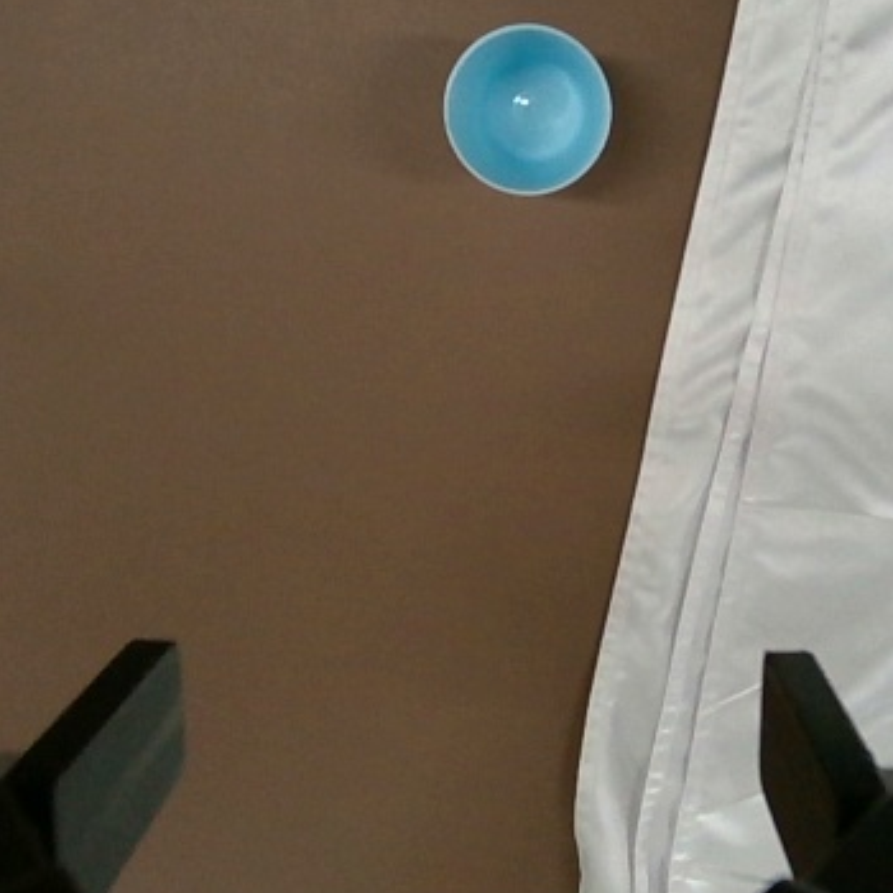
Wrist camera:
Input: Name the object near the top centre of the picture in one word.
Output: Cup
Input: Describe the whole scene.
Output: A blue cup with a pale rim sits on a plain brown surface, seen from above. A shiny white fabric with stitched seams lies along the right side. Two dark gripper fingers reach in from the bottom corners.
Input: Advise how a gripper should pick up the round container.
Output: Grasp it gently by the rim.
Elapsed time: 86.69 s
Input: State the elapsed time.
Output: 86.69 s
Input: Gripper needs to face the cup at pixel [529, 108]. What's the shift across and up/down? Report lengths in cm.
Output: 0.6 cm right, 14.4 cm up
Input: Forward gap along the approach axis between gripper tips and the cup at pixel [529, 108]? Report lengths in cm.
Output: ~37.7 cm
